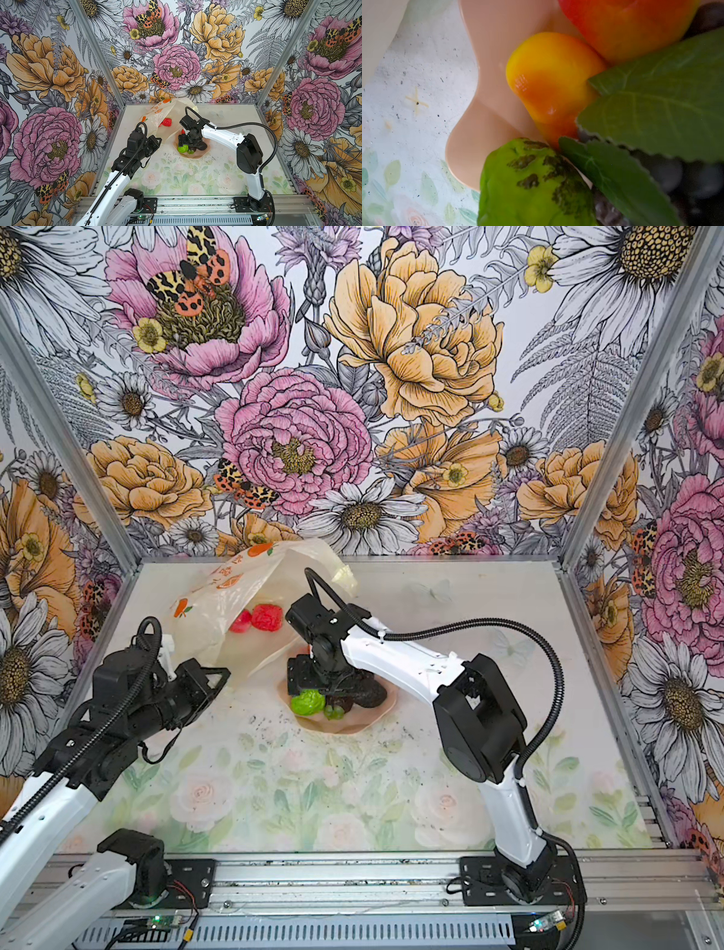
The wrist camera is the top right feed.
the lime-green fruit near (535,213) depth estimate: 0.07 m
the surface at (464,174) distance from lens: 0.12 m
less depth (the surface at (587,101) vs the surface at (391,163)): The surface at (587,101)
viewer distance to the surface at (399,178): 0.25 m
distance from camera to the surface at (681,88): 0.06 m
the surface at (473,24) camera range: 0.10 m
